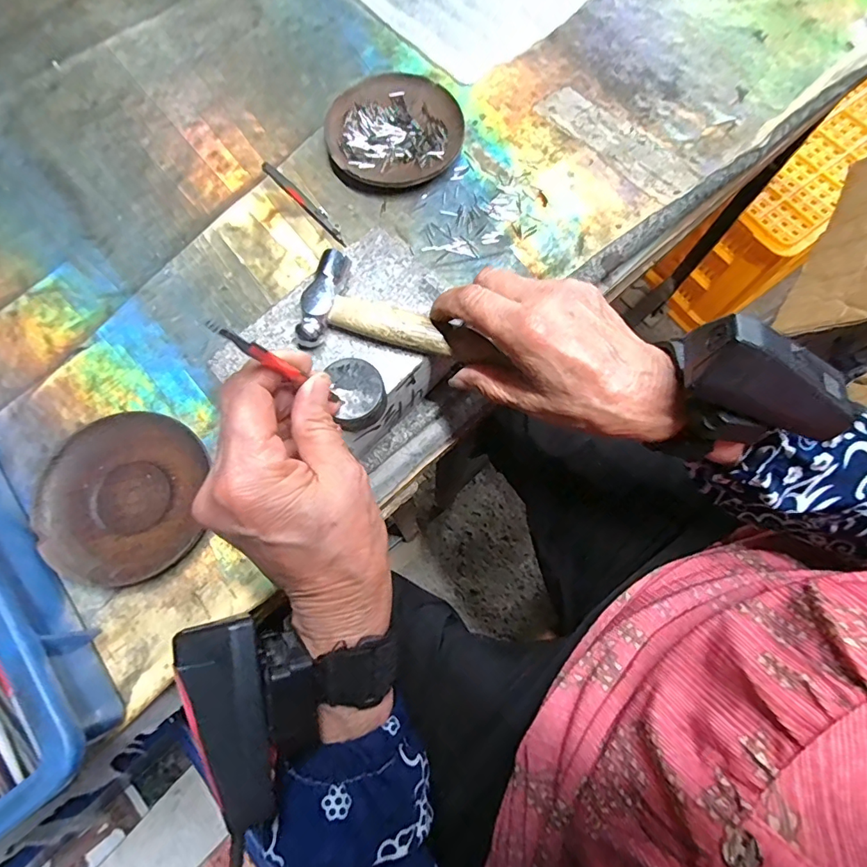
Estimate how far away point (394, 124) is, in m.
0.406
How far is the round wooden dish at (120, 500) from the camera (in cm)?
32.4
